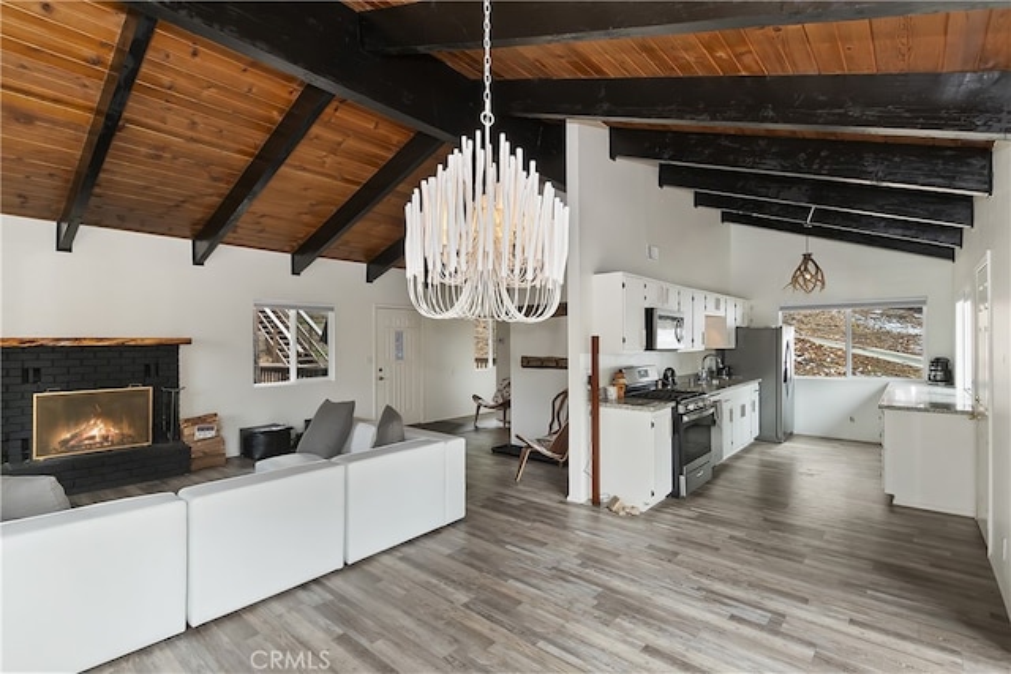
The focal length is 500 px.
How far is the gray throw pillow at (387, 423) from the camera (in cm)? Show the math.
Edge pixels: (388, 404), (388, 445)
Actual size ≈ 32.2 cm
Size in pixels = 445 − 404 = 41 px
Distance from the camera = focal length × actual size ÷ size in pixels = 500 × 32.2 ÷ 41 = 392.7 cm
